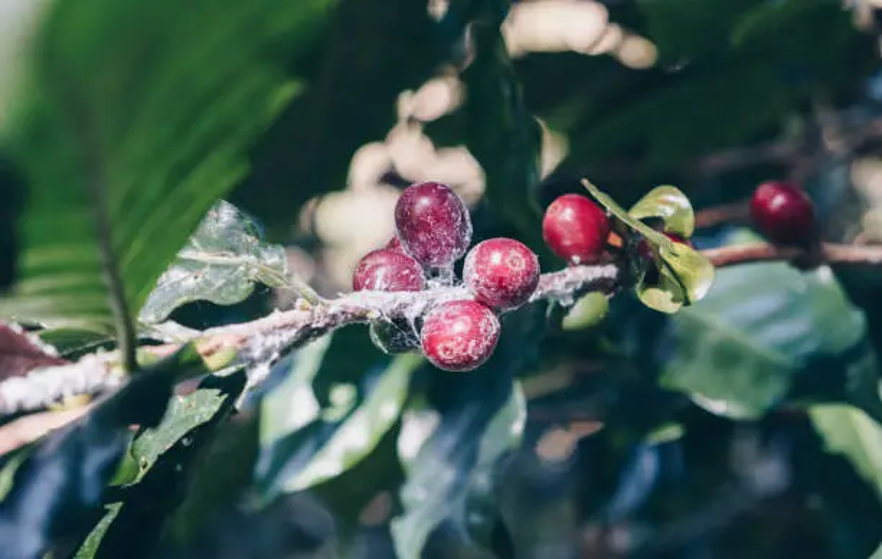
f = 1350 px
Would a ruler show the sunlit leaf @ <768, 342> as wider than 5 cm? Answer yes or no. no
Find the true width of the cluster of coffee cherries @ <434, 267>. About 3.6 cm, judging by the image.
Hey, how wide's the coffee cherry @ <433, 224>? Something like 1.4 cm.
